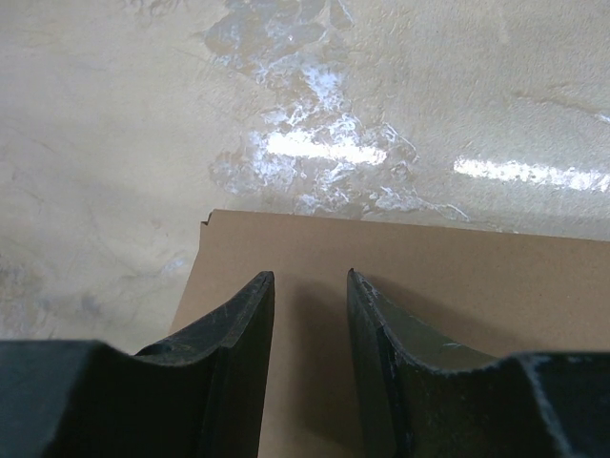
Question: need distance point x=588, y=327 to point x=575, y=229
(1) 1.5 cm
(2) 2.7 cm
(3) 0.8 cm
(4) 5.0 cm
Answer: 4

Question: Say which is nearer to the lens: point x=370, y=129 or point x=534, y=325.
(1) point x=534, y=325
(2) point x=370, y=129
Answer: 1

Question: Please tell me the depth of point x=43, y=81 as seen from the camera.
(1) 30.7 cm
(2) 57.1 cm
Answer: 1

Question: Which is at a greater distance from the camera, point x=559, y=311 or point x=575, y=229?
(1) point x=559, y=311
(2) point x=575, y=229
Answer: 2

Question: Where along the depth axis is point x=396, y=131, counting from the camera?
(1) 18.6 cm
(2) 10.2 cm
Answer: 1

